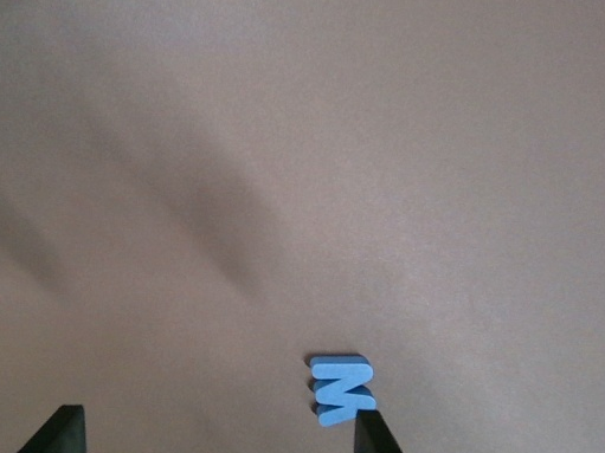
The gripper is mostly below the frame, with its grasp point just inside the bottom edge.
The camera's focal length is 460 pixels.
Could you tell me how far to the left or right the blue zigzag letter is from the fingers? right: 5.8 cm
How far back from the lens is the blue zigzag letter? 23.9 cm
